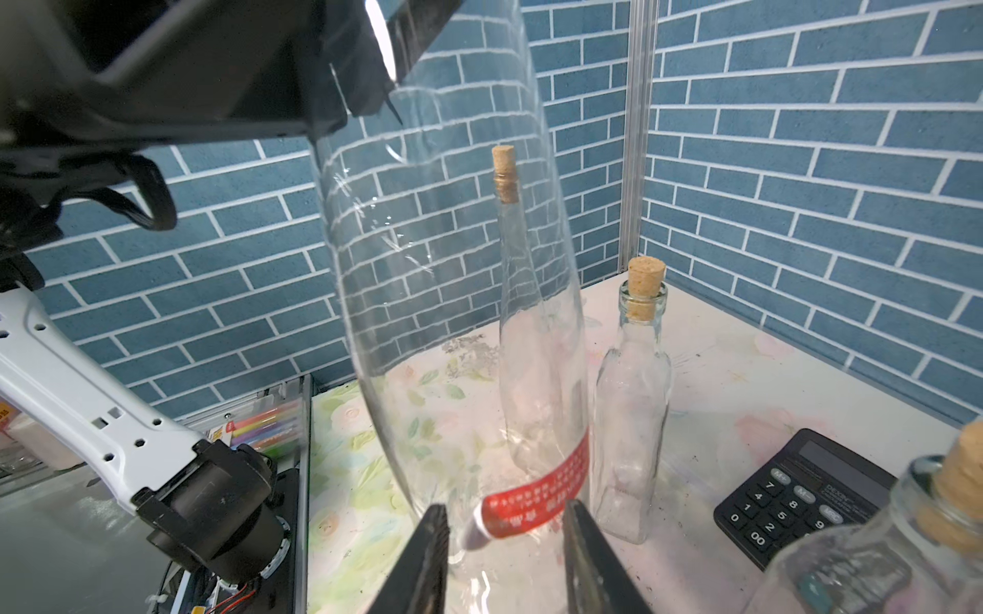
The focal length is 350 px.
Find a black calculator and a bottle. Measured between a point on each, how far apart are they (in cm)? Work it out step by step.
Black calculator: pixel (817, 487), depth ~ 34.2 cm
Bottle: pixel (636, 367), depth ~ 25.5 cm
Difference in the image plane ~ 24.7 cm
Depth difference = 34.2 - 25.5 = 8.7 cm
Distance = sqrt(difference in the image plane**2 + depth difference**2) = sqrt(24.7**2 + 8.7**2) = 26.2 cm
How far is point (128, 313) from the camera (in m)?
0.488
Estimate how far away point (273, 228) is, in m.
0.515
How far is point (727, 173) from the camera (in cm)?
57.5
